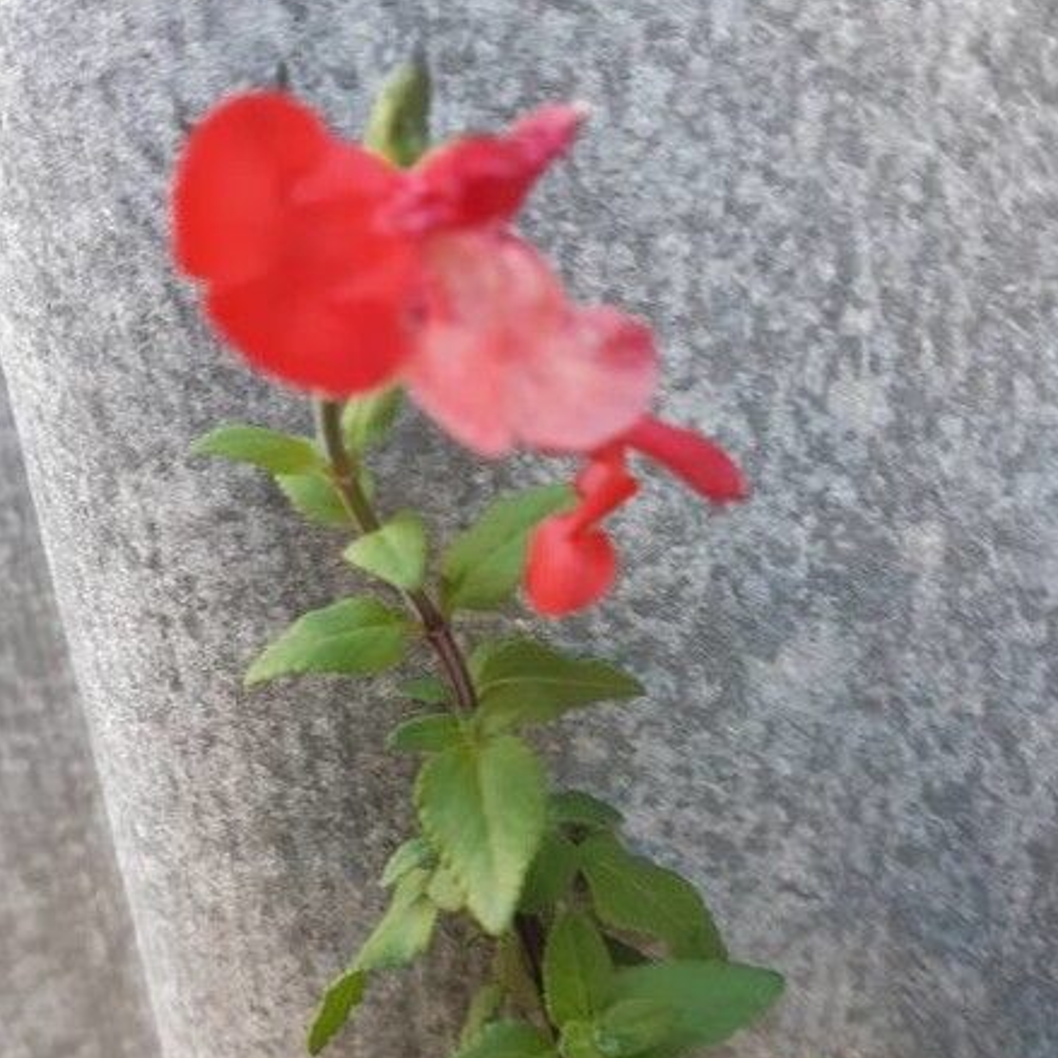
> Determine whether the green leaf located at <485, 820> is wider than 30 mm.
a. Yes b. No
b.
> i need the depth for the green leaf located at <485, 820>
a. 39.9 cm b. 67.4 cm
a.
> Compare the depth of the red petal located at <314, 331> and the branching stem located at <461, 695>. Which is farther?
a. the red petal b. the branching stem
b.
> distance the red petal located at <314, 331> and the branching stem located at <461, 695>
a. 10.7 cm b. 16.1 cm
a.
